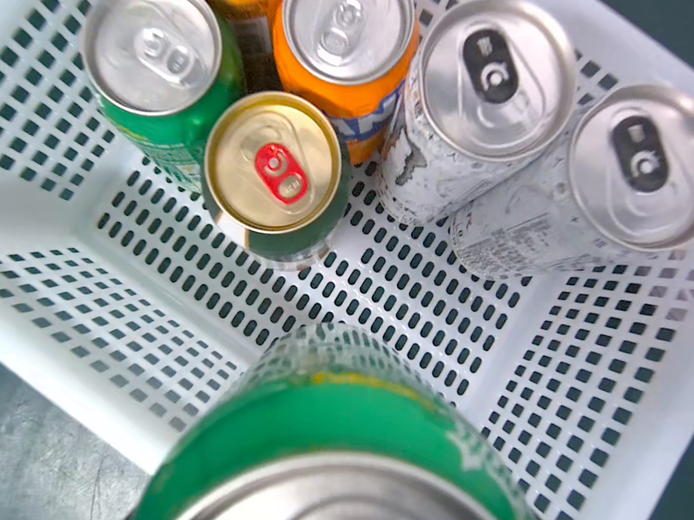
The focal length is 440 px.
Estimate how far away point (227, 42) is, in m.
0.178
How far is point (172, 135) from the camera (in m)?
0.179
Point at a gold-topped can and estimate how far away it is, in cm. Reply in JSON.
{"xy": [275, 157], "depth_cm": 17.1}
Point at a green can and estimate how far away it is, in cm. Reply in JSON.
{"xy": [162, 59], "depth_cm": 17.1}
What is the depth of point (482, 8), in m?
0.146
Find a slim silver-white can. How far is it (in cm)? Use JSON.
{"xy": [623, 190], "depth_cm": 14.6}
